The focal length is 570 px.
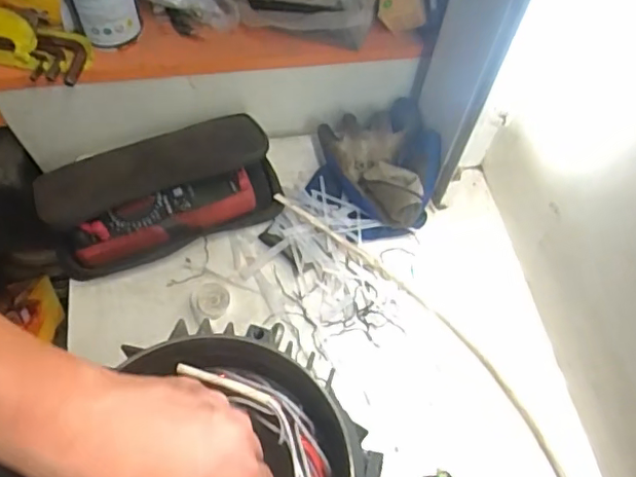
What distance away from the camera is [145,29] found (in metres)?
0.62

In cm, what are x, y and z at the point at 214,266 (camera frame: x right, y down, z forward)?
(-10.7, 2.9, 59.4)

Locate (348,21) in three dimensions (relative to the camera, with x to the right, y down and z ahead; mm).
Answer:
(30, -215, 568)

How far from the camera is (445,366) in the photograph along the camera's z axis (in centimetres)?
56.6

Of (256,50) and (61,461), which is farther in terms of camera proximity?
(256,50)

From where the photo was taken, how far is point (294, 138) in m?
0.69

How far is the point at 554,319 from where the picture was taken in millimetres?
569

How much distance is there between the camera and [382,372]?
0.56 m

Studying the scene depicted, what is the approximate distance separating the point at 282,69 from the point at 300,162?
114 millimetres

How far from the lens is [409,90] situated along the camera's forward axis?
678 mm

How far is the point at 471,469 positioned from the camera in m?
0.52

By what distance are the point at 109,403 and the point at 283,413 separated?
110mm

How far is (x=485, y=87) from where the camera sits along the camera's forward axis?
0.52 m

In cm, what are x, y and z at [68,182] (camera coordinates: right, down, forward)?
(-25.4, -5.7, 58.5)

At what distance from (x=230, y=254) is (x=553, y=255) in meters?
0.32

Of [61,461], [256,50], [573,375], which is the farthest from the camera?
[256,50]

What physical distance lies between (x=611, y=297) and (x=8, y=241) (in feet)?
2.08

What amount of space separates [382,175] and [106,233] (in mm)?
291

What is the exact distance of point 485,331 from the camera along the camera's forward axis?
61.2 cm

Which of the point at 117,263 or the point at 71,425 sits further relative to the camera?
the point at 117,263

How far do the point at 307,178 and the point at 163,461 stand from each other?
0.44 m

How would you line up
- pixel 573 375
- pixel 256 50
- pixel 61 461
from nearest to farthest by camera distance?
pixel 61 461
pixel 573 375
pixel 256 50

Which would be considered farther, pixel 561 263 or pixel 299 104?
pixel 299 104
